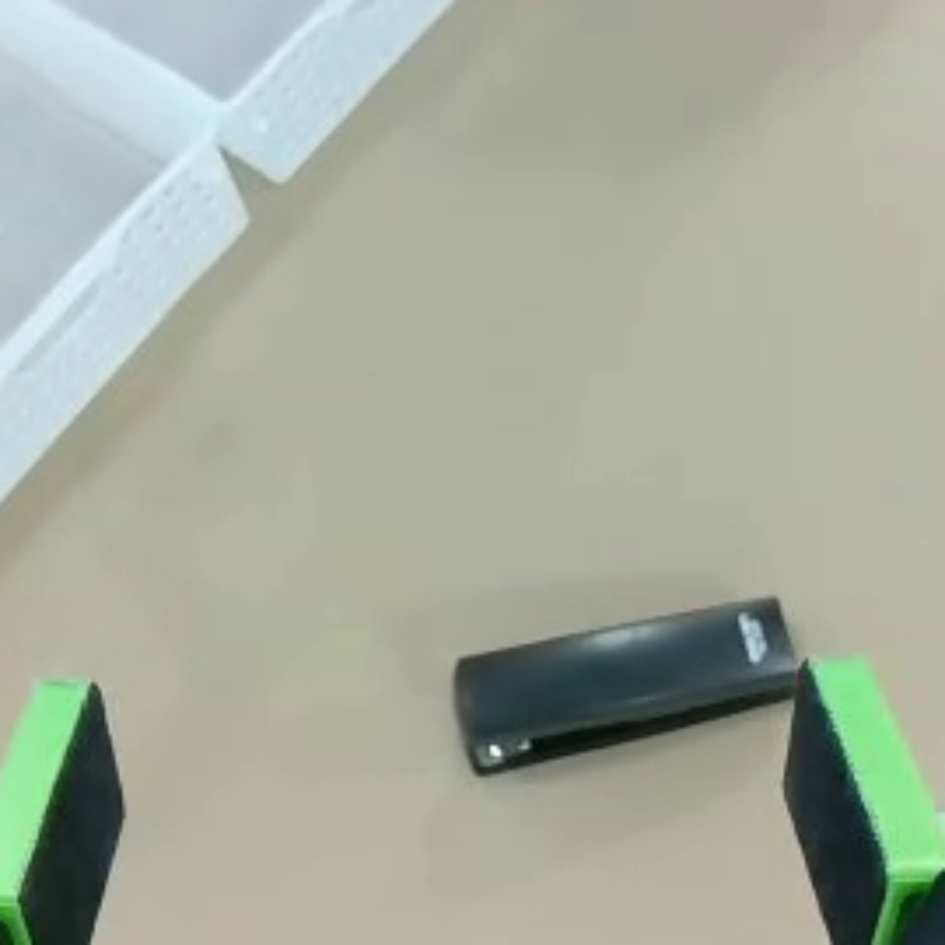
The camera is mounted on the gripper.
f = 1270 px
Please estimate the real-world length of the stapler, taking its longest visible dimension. 11.3 centimeters
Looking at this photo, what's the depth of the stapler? 40.2 centimeters
